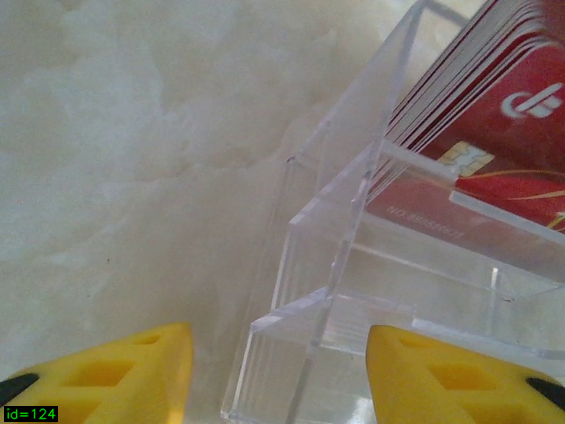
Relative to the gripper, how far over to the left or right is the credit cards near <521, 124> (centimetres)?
4.9 centimetres to the right
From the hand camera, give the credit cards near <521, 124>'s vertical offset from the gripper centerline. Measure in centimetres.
5.8 centimetres up
